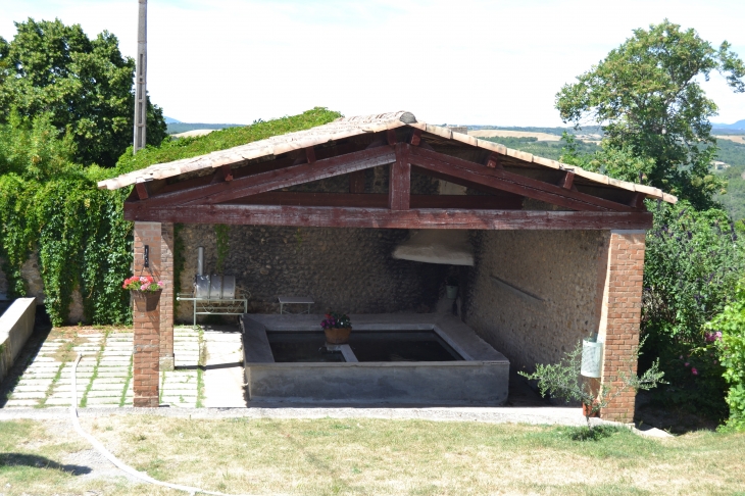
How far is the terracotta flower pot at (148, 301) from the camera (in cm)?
928.1
